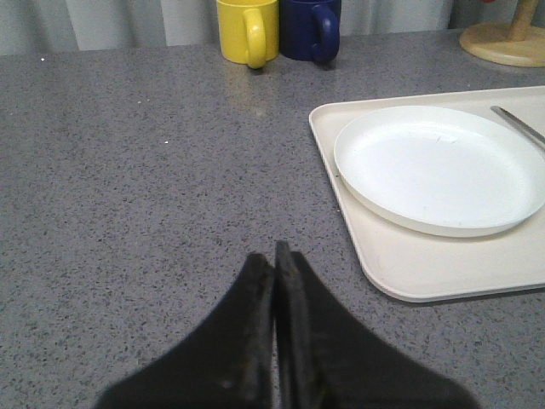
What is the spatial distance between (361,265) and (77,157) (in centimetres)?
30.4

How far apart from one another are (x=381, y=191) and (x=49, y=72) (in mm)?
492

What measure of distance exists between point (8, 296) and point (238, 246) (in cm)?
16.5

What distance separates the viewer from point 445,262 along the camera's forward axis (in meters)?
0.311

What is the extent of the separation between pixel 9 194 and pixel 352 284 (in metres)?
0.314

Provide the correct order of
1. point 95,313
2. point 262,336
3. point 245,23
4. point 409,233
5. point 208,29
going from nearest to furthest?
point 262,336 < point 95,313 < point 409,233 < point 245,23 < point 208,29

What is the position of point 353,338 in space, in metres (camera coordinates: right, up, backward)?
(0.014, -0.028, -0.076)

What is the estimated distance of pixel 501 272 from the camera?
30.4cm

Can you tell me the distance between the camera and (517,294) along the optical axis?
29.0 centimetres

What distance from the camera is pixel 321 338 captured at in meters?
0.075

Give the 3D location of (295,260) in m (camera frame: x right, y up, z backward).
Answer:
(0.006, -0.020, -0.112)

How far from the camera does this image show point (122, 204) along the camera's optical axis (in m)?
0.369

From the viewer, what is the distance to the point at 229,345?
0.073m

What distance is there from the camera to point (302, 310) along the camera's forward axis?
3.40 inches

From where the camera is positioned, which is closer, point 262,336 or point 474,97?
point 262,336

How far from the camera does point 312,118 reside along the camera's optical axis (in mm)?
461

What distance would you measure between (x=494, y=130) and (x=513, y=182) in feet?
0.239

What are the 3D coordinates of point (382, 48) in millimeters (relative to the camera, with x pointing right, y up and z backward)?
(166, 207, -636)

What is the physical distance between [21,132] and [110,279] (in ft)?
0.853

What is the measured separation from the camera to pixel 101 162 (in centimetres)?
41.9

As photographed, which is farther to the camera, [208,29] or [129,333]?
[208,29]

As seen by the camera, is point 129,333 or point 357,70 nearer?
point 129,333

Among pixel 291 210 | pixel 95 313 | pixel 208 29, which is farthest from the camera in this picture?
pixel 208 29
